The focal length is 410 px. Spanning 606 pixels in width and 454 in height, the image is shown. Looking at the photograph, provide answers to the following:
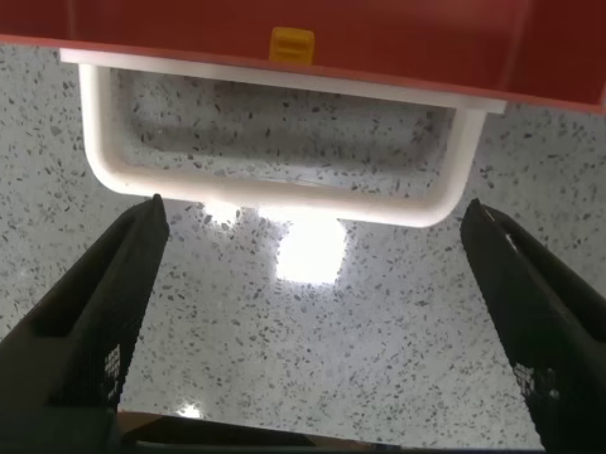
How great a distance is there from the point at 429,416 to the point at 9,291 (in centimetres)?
26.2

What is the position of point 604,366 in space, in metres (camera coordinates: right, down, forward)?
(0.052, 0.024, 0.073)

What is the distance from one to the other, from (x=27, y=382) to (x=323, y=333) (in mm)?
184

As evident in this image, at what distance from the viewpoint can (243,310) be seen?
0.229 m

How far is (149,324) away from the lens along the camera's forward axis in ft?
0.757

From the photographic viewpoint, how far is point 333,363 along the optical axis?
244 mm

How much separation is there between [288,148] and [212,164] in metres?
0.038

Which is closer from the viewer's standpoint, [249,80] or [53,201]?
[249,80]

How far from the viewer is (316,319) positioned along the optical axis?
23.3 centimetres

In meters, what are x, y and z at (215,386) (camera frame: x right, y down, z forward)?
(-0.054, 0.098, 0.249)

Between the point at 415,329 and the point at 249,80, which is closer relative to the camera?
the point at 249,80

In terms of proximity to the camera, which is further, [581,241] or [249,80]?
[581,241]

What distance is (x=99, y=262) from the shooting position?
92 millimetres

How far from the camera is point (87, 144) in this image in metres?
0.154

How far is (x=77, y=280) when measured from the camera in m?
0.086

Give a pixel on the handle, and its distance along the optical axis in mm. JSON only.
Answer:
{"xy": [273, 189], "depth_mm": 165}

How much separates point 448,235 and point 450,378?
9.5 cm

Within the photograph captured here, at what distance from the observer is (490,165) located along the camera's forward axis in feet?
0.666
